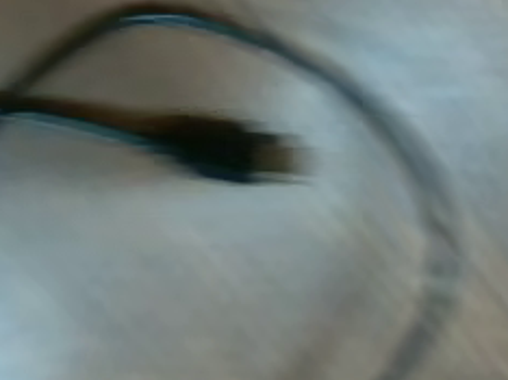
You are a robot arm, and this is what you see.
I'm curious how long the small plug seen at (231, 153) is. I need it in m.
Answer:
0.047 meters
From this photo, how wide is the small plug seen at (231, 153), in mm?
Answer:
18 millimeters
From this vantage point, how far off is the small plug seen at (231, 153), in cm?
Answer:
21.7 centimeters
